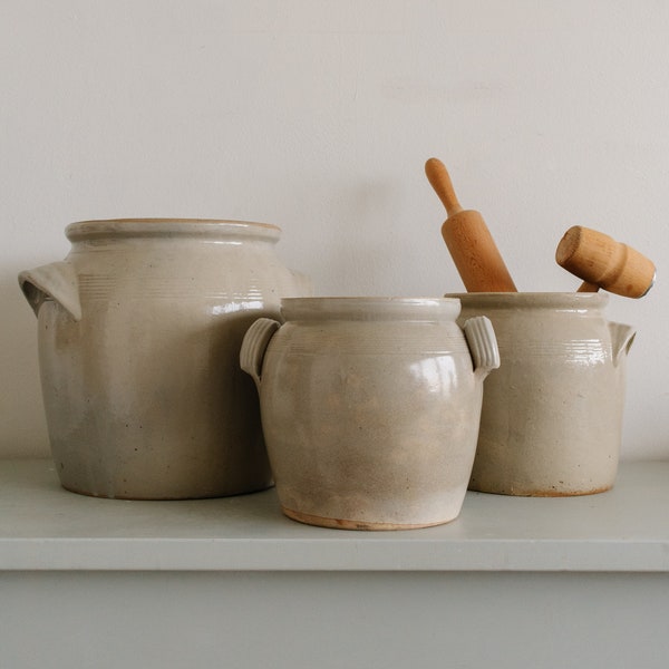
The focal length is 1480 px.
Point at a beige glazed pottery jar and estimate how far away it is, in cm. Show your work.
Position in the image: (155, 355)
Edge pixels: (142, 497), (168, 221)
Apparent size = sqrt((168 - 142)**2 + (497 - 221)**2) = 277 px
Physical size ~ 29.7 cm
Distance from the camera = focal length * physical size / apparent size = 1480 * 29.7 / 277 = 158.7 cm
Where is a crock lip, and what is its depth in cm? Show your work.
Position in the image: (167, 229)
Edge pixels: (65, 229), (279, 229)
Apparent size = 279 - 65 = 214 px
Physical size ~ 23.0 cm
Distance from the camera = focal length * physical size / apparent size = 1480 * 23.0 / 214 = 159.1 cm
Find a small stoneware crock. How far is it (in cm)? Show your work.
Position in the image: (370, 407)
Edge pixels: (323, 298), (419, 525)
Apparent size = sqrt((419 - 323)**2 + (525 - 298)**2) = 246 px
Physical size ~ 24.1 cm
Distance from the camera = focal length * physical size / apparent size = 1480 * 24.1 / 246 = 145.0 cm
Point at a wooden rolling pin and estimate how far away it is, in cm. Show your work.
Position in the image: (468, 239)
Edge pixels: (428, 161), (495, 291)
Apparent size = sqrt((495 - 428)**2 + (291 - 161)**2) = 146 px
Physical size ~ 16.9 cm
Distance from the camera = focal length * physical size / apparent size = 1480 * 16.9 / 146 = 171.3 cm
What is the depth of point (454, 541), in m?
1.401
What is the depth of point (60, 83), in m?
1.858
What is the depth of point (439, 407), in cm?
143.9
